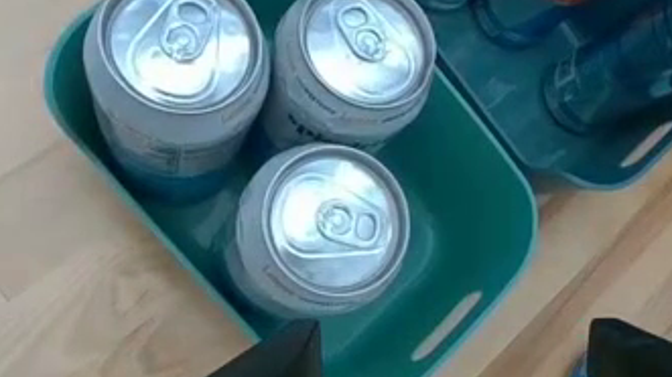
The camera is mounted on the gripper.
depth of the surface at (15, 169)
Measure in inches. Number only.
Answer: 12.9
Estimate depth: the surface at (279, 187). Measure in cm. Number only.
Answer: 23.5
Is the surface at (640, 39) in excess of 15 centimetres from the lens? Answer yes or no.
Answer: Yes
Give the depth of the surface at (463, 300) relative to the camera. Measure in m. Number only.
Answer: 0.323
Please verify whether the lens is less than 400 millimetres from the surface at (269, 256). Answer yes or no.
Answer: Yes
